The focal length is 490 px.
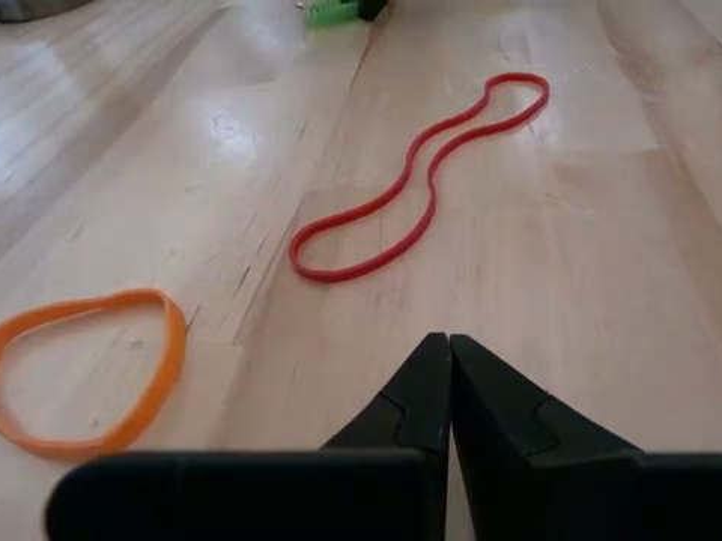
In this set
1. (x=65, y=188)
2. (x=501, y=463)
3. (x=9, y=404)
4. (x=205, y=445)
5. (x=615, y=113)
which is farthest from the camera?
(x=65, y=188)

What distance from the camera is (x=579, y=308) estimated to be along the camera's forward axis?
12.7cm

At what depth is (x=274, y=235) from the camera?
0.174m

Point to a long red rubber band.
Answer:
(417,179)

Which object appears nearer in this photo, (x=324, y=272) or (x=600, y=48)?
(x=324, y=272)

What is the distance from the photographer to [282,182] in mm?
198

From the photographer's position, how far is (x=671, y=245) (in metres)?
0.137

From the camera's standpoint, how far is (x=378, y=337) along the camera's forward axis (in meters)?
0.134

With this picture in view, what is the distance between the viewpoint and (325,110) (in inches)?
9.38

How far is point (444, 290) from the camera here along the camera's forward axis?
0.141 metres

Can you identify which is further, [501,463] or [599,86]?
[599,86]

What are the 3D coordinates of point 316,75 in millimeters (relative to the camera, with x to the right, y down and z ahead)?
(-24, -107, 271)

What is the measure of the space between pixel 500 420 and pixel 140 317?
126 millimetres

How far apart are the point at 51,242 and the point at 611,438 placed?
0.671ft

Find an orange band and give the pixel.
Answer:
(78, 368)

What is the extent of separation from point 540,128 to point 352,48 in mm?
145

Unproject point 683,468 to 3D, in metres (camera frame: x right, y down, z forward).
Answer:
(0.023, 0.014, 0.033)

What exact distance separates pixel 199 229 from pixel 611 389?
14.7 cm

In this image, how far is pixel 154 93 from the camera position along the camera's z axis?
289 mm
